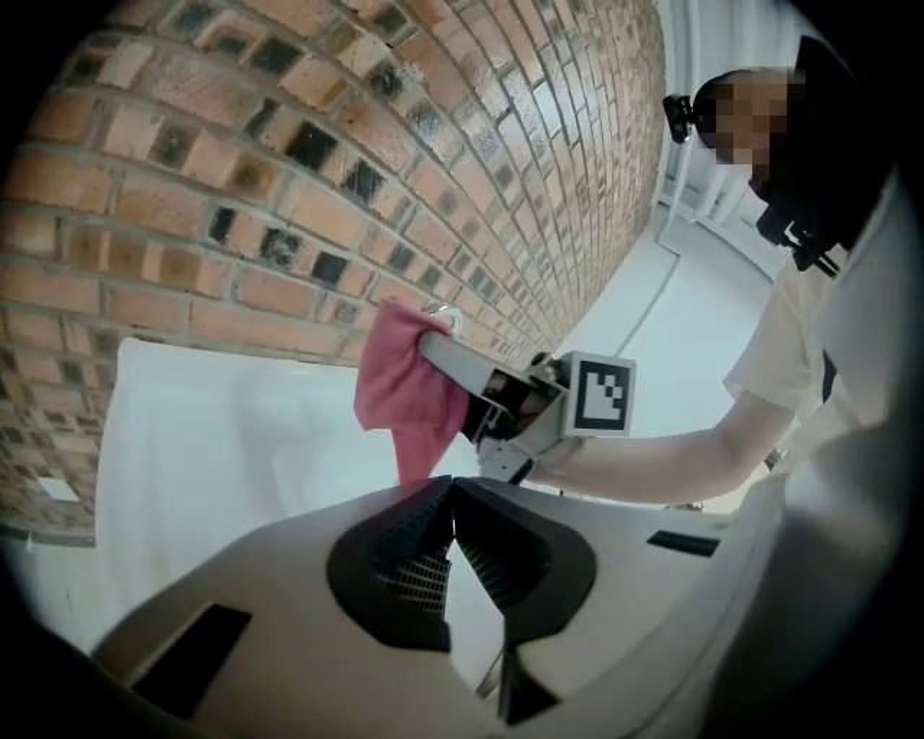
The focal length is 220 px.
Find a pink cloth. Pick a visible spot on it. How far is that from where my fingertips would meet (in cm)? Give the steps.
Where the fingertips would meet: at (473, 466), depth ~ 11.0 cm
Pink cloth: at (406, 396), depth ~ 19.5 cm
Forward = object depth - fingertip depth = 19.5 - 11.0 = 8.5 cm
Right of the fingertips ~ -5.6 cm
Down from the fingertips ~ -2.6 cm
Total distance = sqrt(forward**2 + right**2 + down**2) = sqrt(8.5**2 + (-5.6)**2 + (-2.6)**2) = 10.5 cm
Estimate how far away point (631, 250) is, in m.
1.335
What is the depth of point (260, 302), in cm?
23.0
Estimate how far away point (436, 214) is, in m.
0.318
